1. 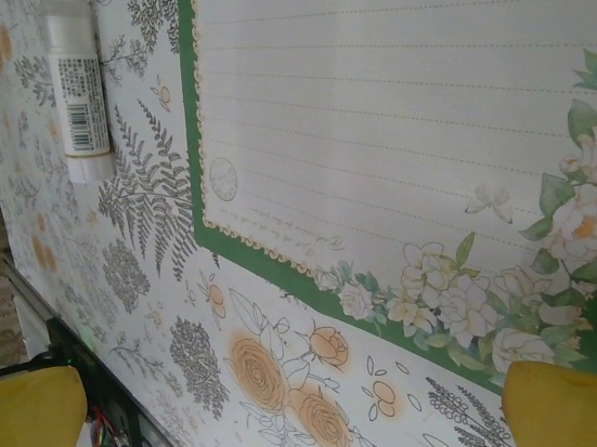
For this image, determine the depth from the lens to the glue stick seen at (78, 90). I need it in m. 0.227 m
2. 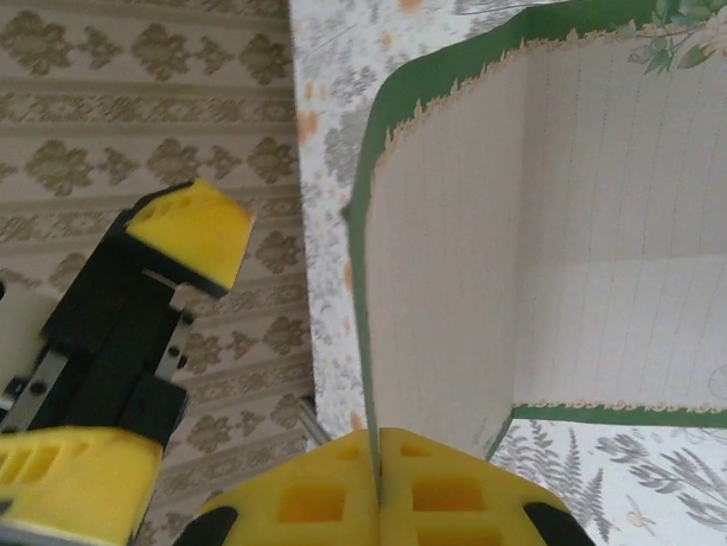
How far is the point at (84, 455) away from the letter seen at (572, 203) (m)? 0.228 m
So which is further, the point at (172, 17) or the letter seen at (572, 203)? the point at (172, 17)
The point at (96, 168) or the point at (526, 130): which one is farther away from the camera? the point at (96, 168)
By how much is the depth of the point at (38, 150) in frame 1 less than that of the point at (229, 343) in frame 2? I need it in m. 0.368 m
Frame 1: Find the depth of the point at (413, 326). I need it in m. 0.133 m
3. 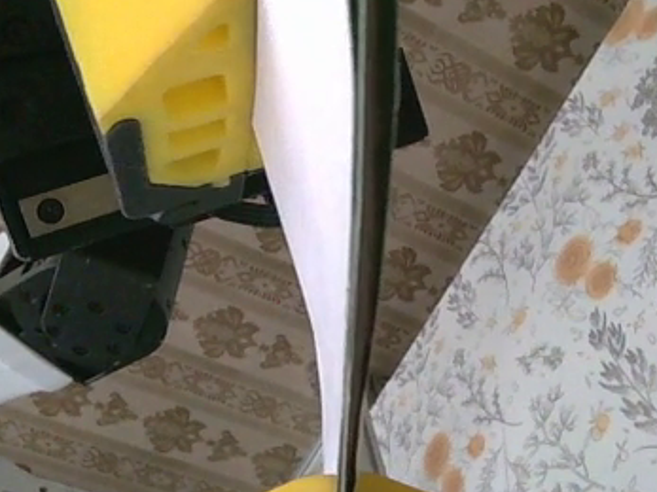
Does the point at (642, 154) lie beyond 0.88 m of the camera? nope
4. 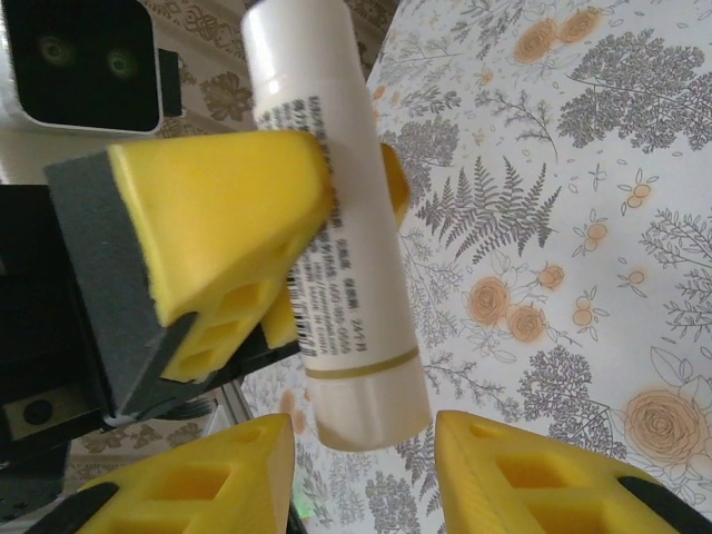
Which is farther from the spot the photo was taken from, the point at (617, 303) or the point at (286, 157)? the point at (617, 303)
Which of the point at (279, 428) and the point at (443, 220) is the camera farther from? the point at (443, 220)
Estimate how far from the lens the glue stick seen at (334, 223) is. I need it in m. 0.081 m
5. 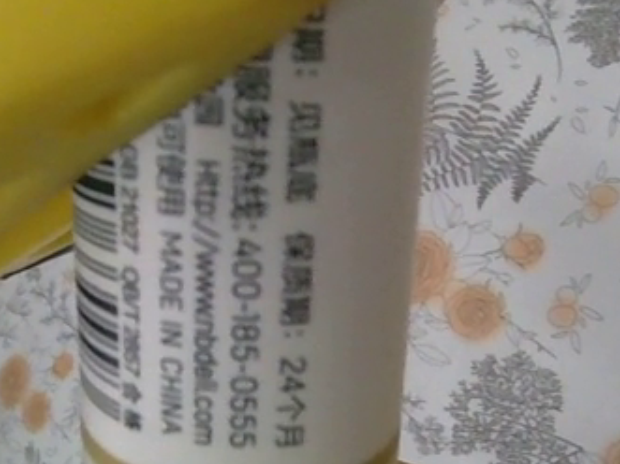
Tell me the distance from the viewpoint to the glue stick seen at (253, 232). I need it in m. 0.041 m
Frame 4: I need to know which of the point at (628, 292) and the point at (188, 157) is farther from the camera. the point at (628, 292)
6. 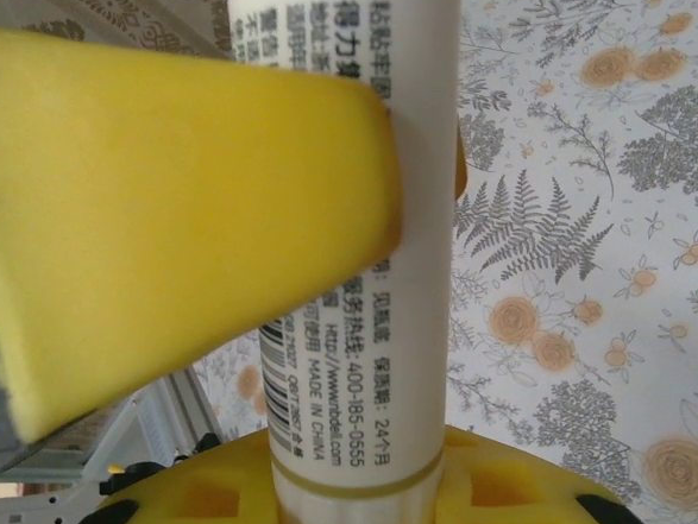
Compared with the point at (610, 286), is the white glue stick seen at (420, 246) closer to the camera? yep
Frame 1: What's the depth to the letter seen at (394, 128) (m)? 0.120 m
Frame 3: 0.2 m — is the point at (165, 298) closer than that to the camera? nope
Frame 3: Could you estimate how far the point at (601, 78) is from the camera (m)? 0.622 m
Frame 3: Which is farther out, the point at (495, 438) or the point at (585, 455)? the point at (495, 438)
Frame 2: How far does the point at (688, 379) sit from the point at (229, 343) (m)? 0.631 m
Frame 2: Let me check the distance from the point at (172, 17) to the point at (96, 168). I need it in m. 0.221 m
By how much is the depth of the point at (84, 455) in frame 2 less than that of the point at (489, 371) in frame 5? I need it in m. 0.229 m
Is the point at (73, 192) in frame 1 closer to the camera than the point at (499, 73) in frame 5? yep
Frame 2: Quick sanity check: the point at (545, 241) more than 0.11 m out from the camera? yep
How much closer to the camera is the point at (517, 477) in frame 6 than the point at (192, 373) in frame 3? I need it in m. 0.750 m
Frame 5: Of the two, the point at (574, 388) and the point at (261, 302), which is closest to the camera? the point at (261, 302)
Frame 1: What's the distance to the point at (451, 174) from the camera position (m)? 0.112 m
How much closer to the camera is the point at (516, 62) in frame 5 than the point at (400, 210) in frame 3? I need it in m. 0.364 m
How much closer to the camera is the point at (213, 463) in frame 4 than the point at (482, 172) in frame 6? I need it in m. 0.381 m
